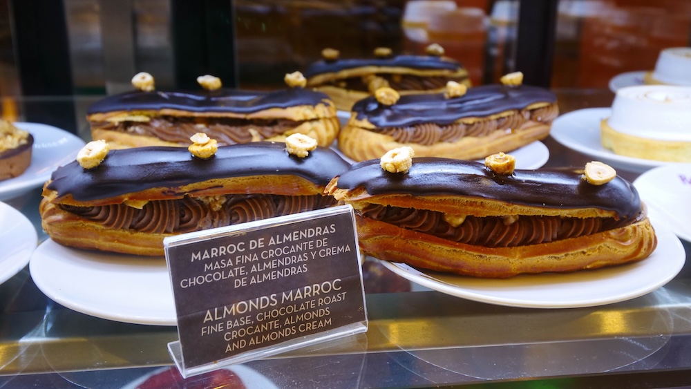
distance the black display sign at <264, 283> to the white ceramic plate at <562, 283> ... 0.137 metres.
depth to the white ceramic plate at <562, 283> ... 0.424 metres.
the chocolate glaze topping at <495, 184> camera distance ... 0.412 metres.
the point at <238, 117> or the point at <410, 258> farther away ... The point at <238, 117>.
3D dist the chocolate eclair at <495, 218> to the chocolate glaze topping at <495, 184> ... 0.023 metres.
